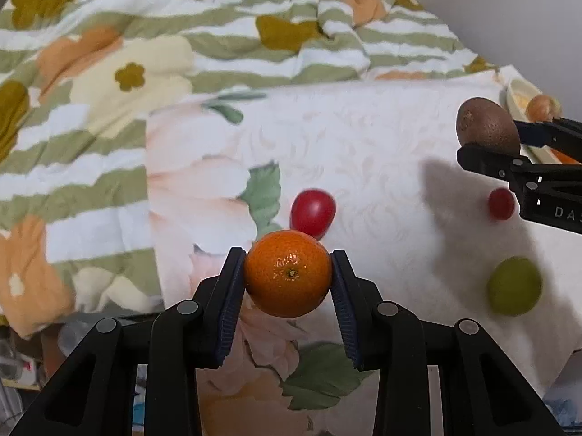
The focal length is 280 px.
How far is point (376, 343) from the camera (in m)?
0.067
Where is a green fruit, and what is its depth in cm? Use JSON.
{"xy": [514, 287], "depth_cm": 15.2}
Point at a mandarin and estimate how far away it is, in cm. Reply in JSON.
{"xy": [289, 272], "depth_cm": 9.9}
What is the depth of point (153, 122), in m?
0.228
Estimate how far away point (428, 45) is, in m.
0.725
